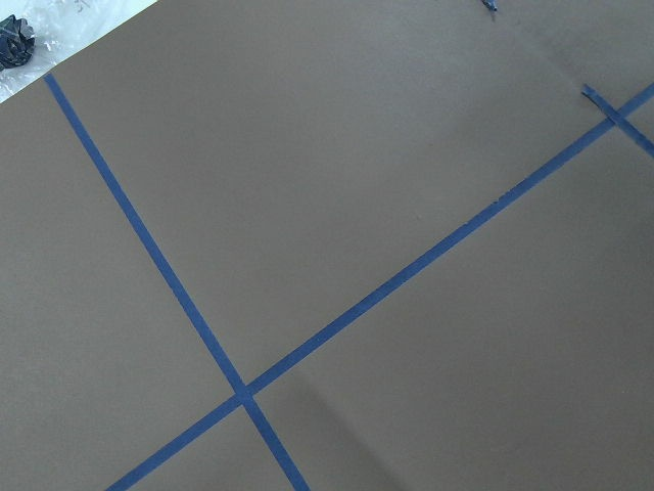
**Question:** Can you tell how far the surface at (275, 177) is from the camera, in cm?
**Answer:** Looks like 43.7 cm.

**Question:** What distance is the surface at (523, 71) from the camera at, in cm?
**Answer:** Around 44.1 cm.

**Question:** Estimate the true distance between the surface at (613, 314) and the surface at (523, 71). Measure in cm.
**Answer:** Somewhere around 23.1 cm.

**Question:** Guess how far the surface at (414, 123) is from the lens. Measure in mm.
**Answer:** It's about 438 mm away.

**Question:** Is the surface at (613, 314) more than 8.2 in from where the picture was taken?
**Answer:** yes

